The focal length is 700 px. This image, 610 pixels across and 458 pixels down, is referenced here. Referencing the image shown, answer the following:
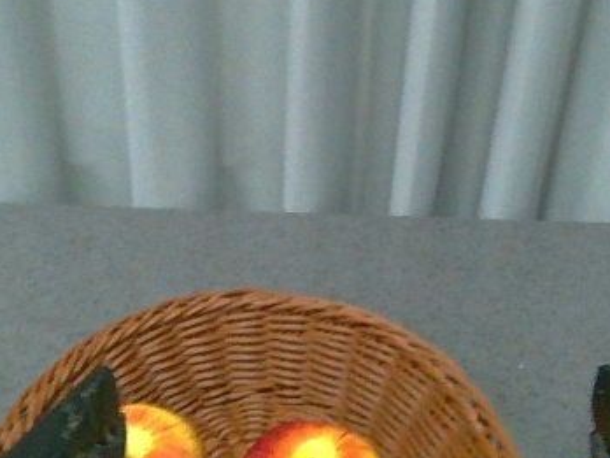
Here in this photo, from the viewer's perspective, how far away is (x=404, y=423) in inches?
14.75

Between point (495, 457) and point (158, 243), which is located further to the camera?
point (158, 243)

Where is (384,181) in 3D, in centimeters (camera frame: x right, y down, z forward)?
(7.4, -4.4, 66.3)

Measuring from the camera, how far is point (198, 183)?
2.127 feet

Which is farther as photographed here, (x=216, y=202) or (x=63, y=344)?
(x=216, y=202)

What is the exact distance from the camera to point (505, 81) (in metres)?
0.604

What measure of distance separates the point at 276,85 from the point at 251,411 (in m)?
0.311

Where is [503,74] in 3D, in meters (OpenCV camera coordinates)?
(0.170, -0.132, 0.607)

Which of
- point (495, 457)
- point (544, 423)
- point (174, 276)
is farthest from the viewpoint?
point (174, 276)

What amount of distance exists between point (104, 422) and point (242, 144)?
58.1 centimetres

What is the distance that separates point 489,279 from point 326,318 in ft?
0.687

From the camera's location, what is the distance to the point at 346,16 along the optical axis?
57.9 cm

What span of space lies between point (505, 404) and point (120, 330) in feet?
0.791

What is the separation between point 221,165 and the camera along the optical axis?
0.664m

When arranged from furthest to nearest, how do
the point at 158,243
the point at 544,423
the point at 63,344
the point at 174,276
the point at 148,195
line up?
the point at 148,195 > the point at 158,243 > the point at 174,276 > the point at 63,344 > the point at 544,423

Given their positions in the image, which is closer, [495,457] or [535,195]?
[495,457]

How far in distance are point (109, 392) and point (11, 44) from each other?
0.559 meters

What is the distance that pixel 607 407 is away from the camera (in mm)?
94

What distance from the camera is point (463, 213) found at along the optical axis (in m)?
0.683

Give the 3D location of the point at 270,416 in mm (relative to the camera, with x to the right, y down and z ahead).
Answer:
(-20, 109, 405)

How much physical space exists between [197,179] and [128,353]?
0.935 feet

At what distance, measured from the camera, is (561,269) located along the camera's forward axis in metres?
0.584

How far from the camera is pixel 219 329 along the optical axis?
0.410 meters
